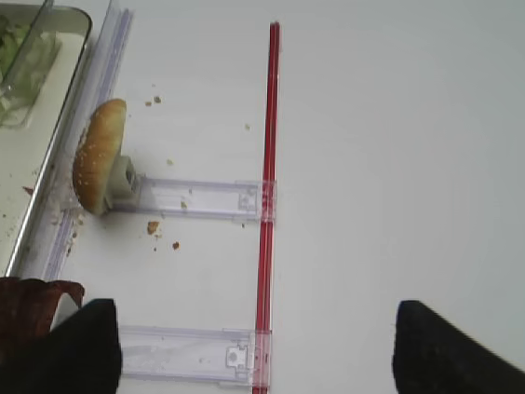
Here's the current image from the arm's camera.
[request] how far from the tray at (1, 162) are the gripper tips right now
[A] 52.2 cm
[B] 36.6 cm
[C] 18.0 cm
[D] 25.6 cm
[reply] [B]
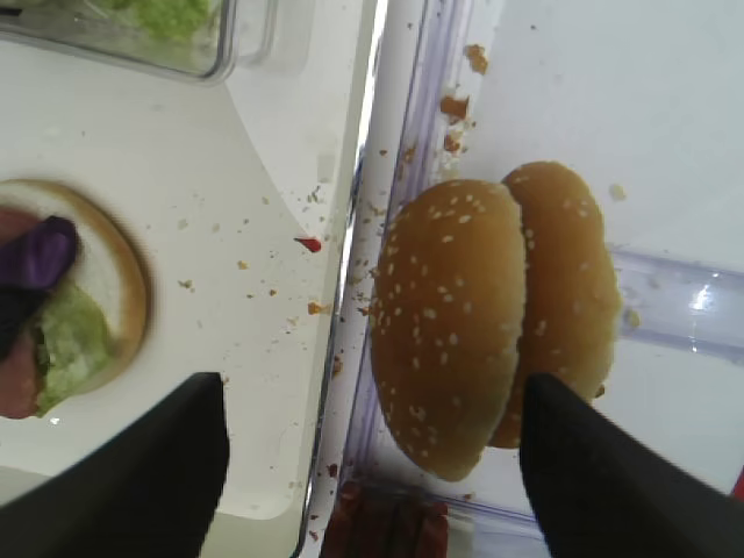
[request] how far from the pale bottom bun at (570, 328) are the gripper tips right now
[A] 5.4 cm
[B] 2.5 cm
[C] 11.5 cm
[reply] [A]
